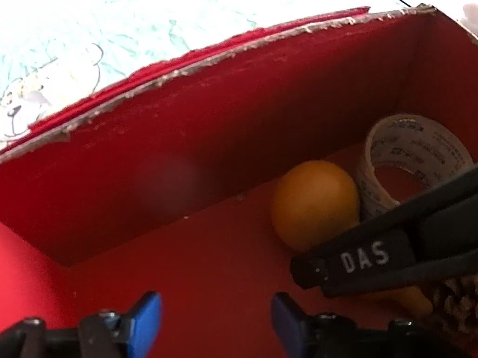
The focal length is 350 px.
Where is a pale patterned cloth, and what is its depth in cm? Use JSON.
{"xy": [161, 14], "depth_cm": 35.4}
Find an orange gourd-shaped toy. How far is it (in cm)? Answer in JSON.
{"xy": [315, 203], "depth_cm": 17.9}
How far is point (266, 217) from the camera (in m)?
0.220
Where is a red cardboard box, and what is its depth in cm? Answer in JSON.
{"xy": [255, 102], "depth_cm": 16.0}
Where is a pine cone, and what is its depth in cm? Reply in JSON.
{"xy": [463, 305], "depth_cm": 15.3}
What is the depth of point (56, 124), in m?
0.125
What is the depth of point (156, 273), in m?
0.210
